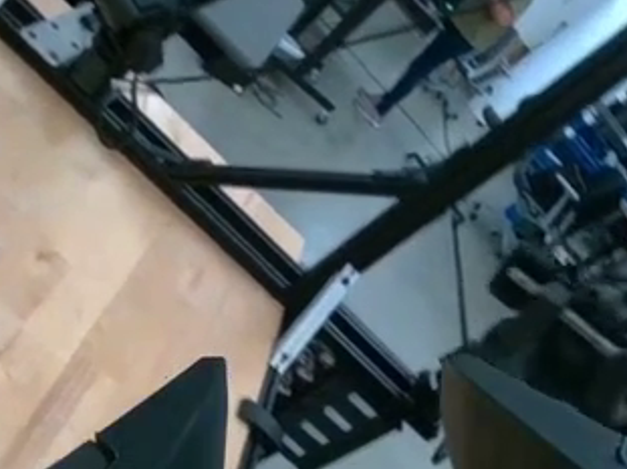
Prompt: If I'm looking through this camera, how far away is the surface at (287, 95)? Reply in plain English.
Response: The range from the camera to the surface at (287, 95) is 402.4 centimetres.

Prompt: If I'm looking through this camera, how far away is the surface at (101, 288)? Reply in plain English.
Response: The range from the camera to the surface at (101, 288) is 59.8 centimetres.

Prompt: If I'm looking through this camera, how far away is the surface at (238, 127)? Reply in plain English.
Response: The range from the camera to the surface at (238, 127) is 323.6 centimetres.

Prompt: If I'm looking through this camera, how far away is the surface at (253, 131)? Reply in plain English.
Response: The range from the camera to the surface at (253, 131) is 333.0 centimetres.

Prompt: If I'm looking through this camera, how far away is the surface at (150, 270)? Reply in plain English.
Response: The range from the camera to the surface at (150, 270) is 66.9 centimetres.

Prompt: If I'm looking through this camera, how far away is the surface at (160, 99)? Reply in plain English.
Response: The range from the camera to the surface at (160, 99) is 88.4 centimetres.

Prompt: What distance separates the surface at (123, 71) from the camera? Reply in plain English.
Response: In camera coordinates, the surface at (123, 71) has a depth of 73.7 centimetres.

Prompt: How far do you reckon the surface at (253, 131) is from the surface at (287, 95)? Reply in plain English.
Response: Straight-line distance, the surface at (253, 131) to the surface at (287, 95): 78.1 centimetres.

